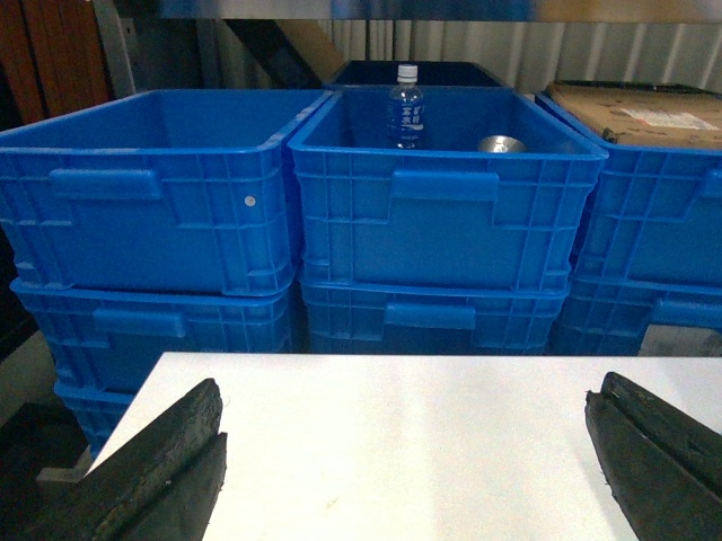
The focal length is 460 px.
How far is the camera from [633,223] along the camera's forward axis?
50.3 cm

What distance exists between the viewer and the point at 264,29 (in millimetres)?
1142

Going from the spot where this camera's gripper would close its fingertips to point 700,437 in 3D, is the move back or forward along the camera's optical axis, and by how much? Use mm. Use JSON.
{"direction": "back", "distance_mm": 24}

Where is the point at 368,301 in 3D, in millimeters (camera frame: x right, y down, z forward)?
(-2, 22, 527)

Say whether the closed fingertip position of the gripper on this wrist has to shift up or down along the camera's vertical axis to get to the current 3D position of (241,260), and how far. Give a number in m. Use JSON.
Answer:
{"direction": "up", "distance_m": 0.045}

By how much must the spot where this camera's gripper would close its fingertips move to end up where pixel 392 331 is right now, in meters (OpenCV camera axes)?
(0.017, 0.037, 0.448)

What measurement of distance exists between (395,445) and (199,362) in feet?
0.753

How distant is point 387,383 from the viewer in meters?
0.458

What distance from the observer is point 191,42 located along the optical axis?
3.290 feet

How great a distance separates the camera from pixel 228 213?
17.50 inches

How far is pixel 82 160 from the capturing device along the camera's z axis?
0.420m

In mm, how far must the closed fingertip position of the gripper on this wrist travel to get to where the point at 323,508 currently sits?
288

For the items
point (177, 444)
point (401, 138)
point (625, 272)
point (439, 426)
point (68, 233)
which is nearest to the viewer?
point (177, 444)

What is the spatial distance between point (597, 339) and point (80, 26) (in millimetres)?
963

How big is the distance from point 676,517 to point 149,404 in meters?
0.446

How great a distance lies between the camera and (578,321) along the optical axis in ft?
1.881

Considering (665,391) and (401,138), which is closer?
(665,391)

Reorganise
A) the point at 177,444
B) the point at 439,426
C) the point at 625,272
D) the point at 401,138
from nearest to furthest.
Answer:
1. the point at 177,444
2. the point at 439,426
3. the point at 625,272
4. the point at 401,138

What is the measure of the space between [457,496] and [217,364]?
0.274 m

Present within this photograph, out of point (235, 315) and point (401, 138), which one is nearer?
point (235, 315)

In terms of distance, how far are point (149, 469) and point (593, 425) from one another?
94mm

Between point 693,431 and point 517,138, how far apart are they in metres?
0.723

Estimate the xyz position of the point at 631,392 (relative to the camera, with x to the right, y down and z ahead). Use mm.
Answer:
(52, 22, 90)

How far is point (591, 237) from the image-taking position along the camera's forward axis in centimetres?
52.0

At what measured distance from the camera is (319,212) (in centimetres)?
48.1

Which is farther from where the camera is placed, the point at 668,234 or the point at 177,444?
the point at 668,234

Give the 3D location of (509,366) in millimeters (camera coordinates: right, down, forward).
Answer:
(147, 90, 481)
